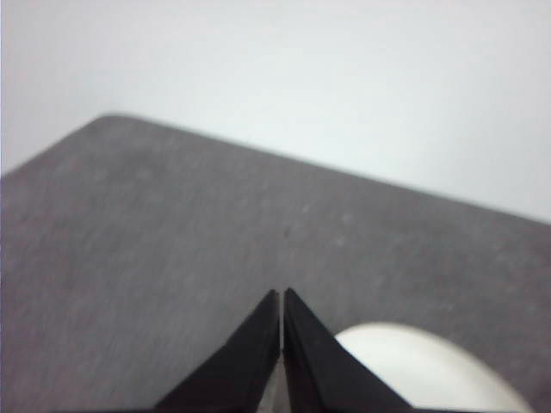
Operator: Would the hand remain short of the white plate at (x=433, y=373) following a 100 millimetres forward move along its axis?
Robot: yep
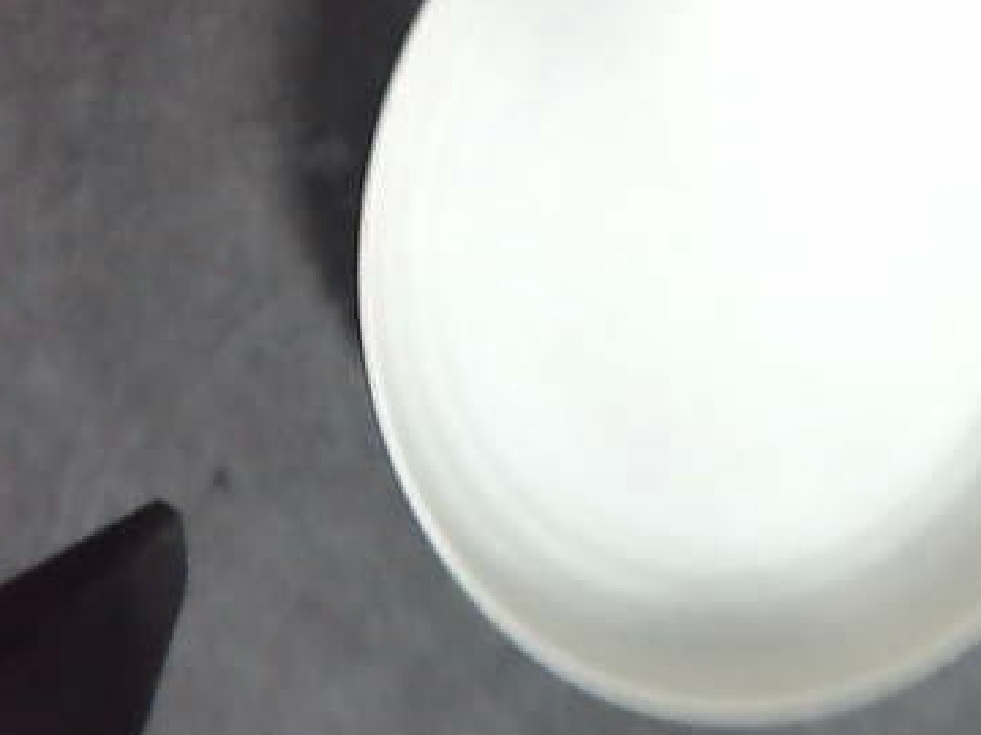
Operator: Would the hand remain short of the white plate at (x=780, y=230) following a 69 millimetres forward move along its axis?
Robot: yep
